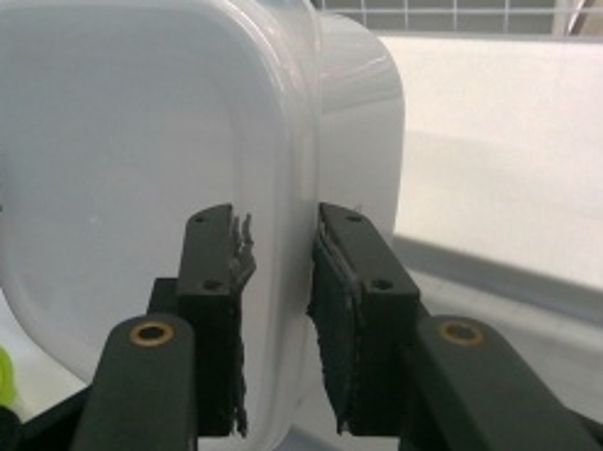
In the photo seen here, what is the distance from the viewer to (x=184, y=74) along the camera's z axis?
0.113 m

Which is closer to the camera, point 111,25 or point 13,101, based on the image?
point 111,25

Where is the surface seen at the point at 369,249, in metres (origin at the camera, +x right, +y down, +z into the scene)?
(0.011, 0.004, 0.090)

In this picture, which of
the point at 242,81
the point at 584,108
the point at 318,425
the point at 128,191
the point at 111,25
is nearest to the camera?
the point at 242,81

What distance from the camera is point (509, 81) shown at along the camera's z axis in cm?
25.6

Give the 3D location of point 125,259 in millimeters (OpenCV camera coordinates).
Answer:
(-54, 11, 158)

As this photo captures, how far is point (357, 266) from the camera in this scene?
84mm

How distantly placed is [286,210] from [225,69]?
0.100 ft

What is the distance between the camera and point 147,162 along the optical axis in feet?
0.446

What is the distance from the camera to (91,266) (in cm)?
16.7

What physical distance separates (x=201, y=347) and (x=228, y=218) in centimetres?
3.3

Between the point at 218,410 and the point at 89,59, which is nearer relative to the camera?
the point at 218,410

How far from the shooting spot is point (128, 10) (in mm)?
119

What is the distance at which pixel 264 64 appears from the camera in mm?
95

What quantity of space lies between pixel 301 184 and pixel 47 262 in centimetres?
11.9

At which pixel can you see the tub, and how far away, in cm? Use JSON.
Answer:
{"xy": [128, 157], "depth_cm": 14.1}

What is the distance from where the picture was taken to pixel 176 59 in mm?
113

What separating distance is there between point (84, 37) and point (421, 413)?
0.122m
